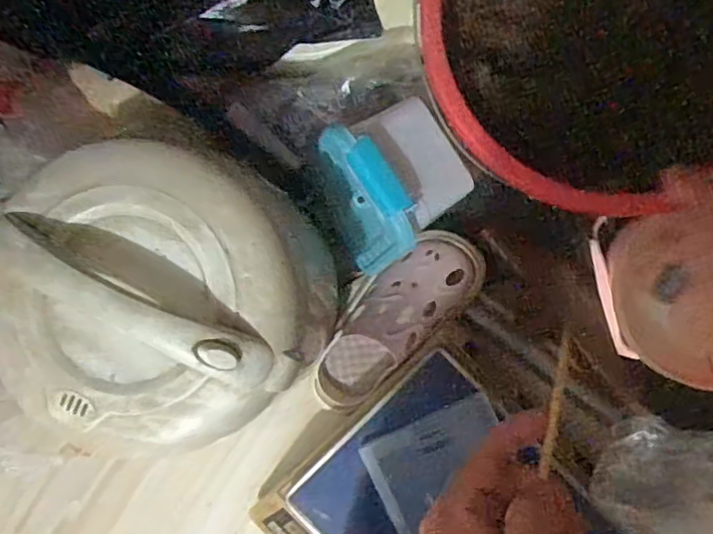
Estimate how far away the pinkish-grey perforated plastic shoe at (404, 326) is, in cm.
66.8
